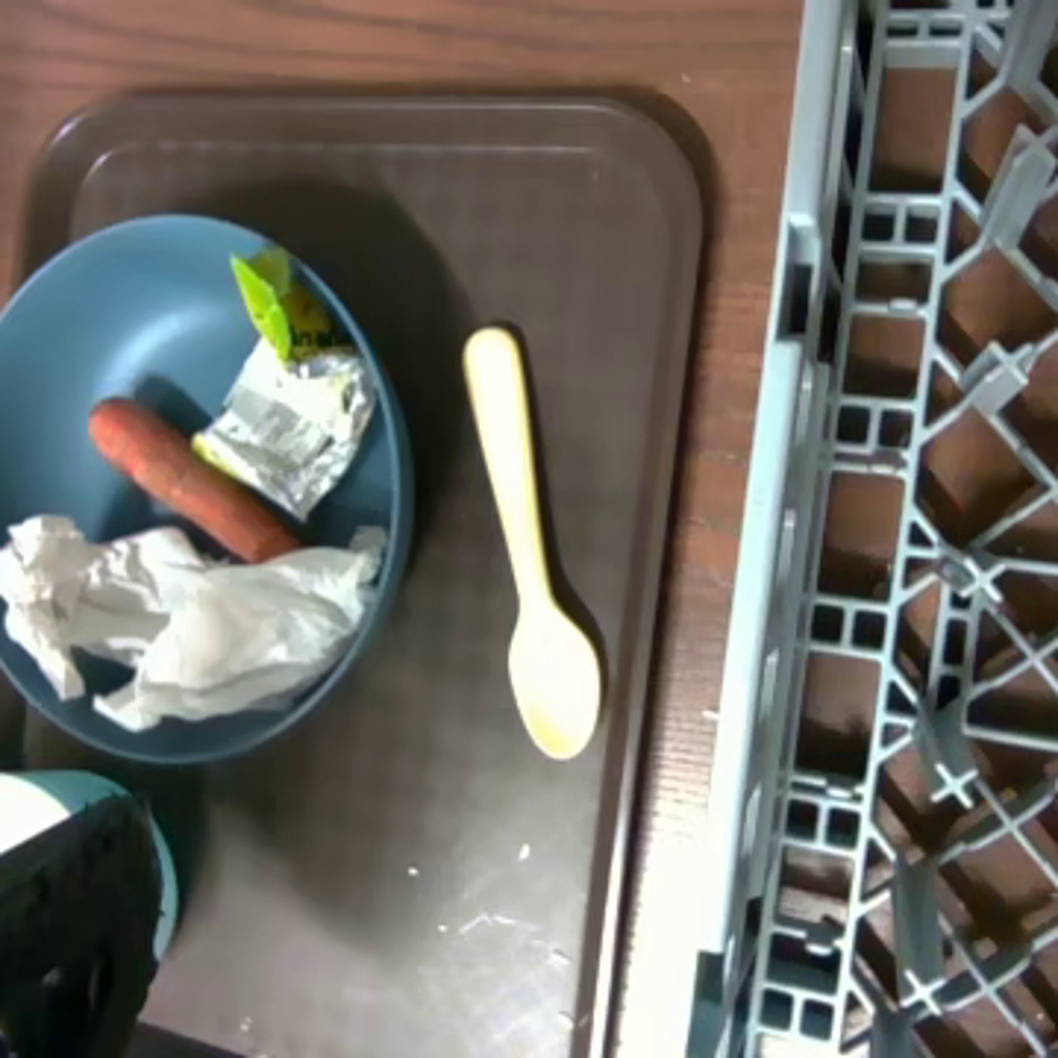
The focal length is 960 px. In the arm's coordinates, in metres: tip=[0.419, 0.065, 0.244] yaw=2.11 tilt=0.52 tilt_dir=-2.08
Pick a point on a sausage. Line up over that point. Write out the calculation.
Sausage: pixel (139, 442)
Going straight down, the gripper lands at: (763, 671)
Gap right in the image ≈ -0.252 m
Gap up in the image ≈ 0.070 m
Image right, in the arm's axes = (cos(yaw), sin(yaw)) = (cos(2.11), sin(2.11)) = (-0.513, 0.858)
Image up, in the arm's axes = (-sin(yaw), cos(yaw)) = (-0.858, -0.513)
Move = gap right × image right + gap up × image up = -0.252 × (-0.513, 0.858) + 0.070 × (-0.858, -0.513) = (0.069, -0.252) m
New position = tip + move = (0.419, 0.065) + (0.069, -0.252) = (0.488, -0.187) m
Distance to move = √(0.069² + (-0.252)²) = 0.261 m
Lined up before moving (within 0.02 m)? 0.261 ≥ 0.02, so no
